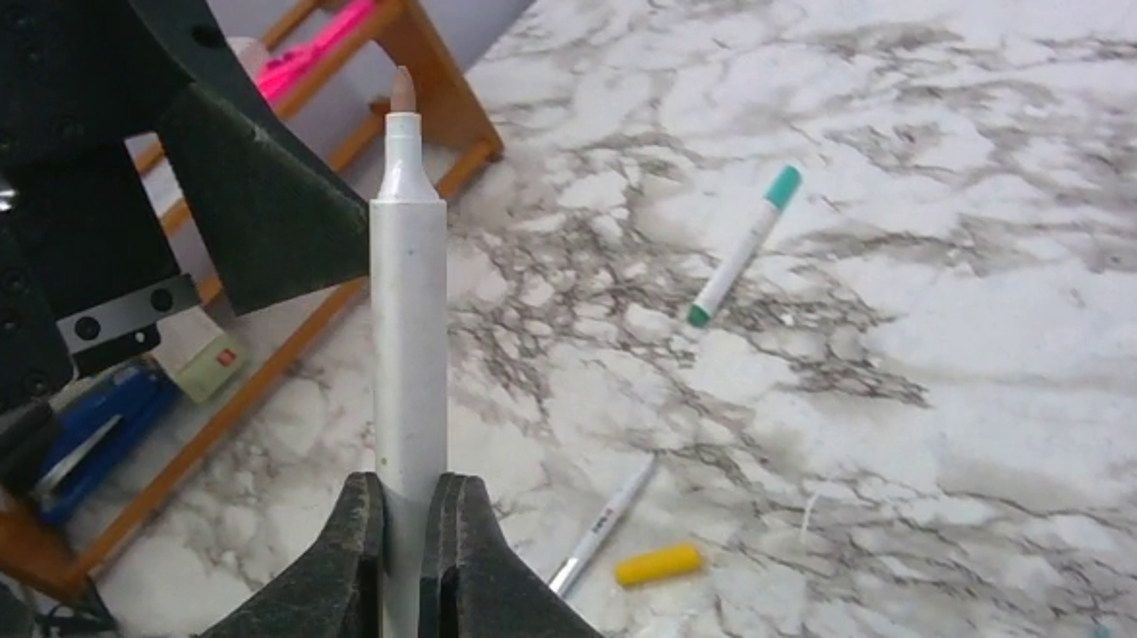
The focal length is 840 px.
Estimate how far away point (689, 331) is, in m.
0.49
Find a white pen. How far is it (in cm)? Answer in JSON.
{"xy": [410, 304], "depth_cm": 13.2}
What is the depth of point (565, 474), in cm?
46.9
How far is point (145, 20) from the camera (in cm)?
18.4
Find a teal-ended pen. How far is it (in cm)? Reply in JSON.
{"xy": [739, 250], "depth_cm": 49.7}
